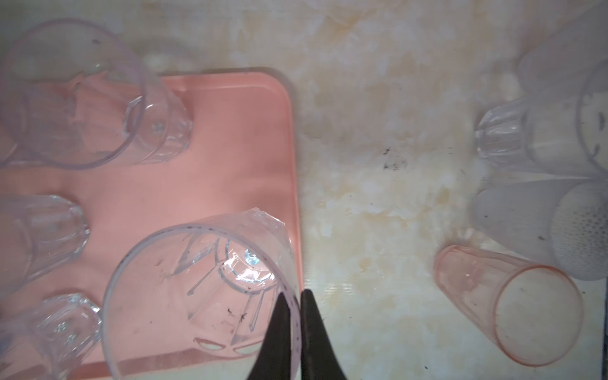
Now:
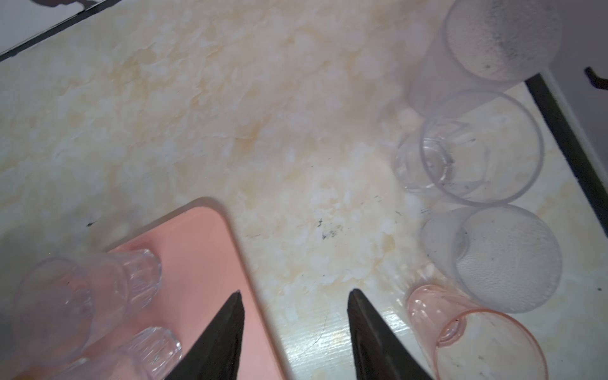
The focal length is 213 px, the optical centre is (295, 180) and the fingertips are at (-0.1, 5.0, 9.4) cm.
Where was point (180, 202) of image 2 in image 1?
[237, 62]
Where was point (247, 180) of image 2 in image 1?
[325, 72]
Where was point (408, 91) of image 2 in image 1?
[522, 56]
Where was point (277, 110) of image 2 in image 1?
[386, 8]
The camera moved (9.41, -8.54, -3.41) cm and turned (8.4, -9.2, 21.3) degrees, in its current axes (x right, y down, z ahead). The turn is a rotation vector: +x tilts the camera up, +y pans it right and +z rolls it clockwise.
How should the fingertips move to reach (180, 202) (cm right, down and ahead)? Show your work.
Match in image 1: (237, 62)
Lens distortion: small, but non-square pixels can throw off triangulation
Depth ≈ 27.8 cm
Right of the camera ≈ -14.9 cm
Down from the camera ≈ 2.7 cm
From the fingertips = (right, down, depth) - fingertips = (-14.9, 2.7, 27.8) - (-0.1, 5.0, 9.4) = (-14.8, -2.3, 18.4) cm
If I closed now, would that point be between the fingertips? no
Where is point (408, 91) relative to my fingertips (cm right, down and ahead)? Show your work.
Match in image 1: (522, 56)
Lens distortion: small
Corrected for the turn = (522, 56) rotated by (-8.4, 9.2, -21.3) degrees = (513, -6)
Shift in x = 513 - 408 = 105 px
Pixels from centre = 513 - 295 = 218 px
Depth = (focal length · move right - pixels from centre · move ahead) / shift = (213 · 9.41 - 218 · (-3.41)) / 105 = (2004.33 - (-743.38)) / 105 = 2747.71 / 105 = 26.2 cm
Right of the camera ≈ 14.0 cm
Down from the camera ≈ -10.1 cm
From the fingertips = (right, down, depth) - fingertips = (14.0, -10.1, 26.2) - (-0.1, 5.0, 9.4) = (14.1, -15.1, 16.8) cm
If I closed now, would that point be between the fingertips? no
